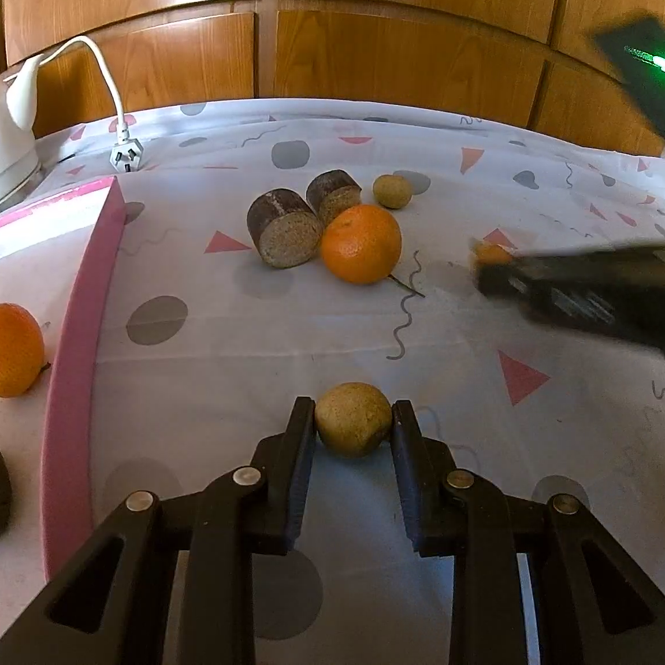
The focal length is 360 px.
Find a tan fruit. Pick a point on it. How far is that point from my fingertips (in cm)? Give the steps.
Where the fingertips would meet: pixel (349, 408), depth: about 13.1 cm
Tan fruit: pixel (354, 420), depth: about 10.2 cm
Ahead = object depth - fingertip depth = 10.2 - 13.1 = -2.9 cm
Right of the fingertips: about 0.1 cm
Down from the fingertips: about -0.4 cm
Straight-line distance = sqrt(ahead^2 + right^2 + down^2) = sqrt((-2.9)^2 + 0.1^2 + (-0.4)^2) = 2.9 cm
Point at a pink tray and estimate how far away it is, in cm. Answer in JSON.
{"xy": [77, 330], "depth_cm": 10.6}
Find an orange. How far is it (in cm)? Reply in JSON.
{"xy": [361, 244], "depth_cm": 16.0}
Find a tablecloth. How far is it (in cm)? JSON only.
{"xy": [238, 353], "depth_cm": 13.7}
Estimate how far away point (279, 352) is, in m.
0.14
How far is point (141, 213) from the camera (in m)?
0.20
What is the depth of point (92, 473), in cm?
9.0
